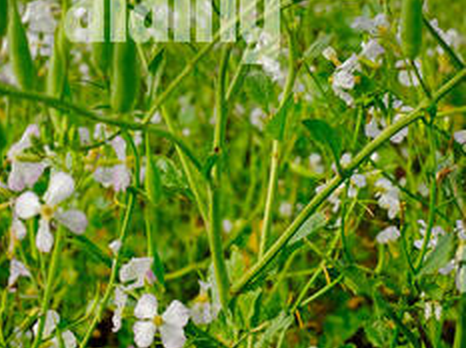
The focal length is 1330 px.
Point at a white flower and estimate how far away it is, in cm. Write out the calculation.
Pixel: (51, 211)
Edge pixels: (41, 251), (61, 173)
Apparent span = √((61 - 41)² + (251 - 173)²) = 81 px
Real span ≈ 2.8 cm
Depth = focal length · real span / apparent span = 1330 · 2.8 / 81 = 46.0 cm
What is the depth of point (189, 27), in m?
0.477
